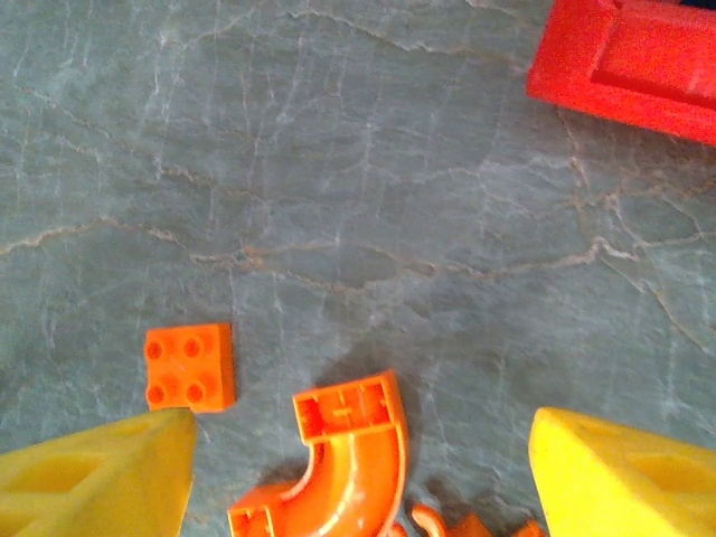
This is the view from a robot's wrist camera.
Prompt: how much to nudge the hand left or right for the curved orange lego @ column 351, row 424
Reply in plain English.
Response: The arm's lateral step to align the jaws with the curved orange lego @ column 351, row 424 is 4mm left.

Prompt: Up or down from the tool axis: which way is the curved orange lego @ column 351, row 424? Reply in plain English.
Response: In the gripper's frame, the vertical direction toward the curved orange lego @ column 351, row 424 is down.

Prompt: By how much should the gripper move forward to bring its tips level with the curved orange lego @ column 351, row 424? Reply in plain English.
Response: The fingertips would draw even with the curved orange lego @ column 351, row 424 after a forward move of 35mm.

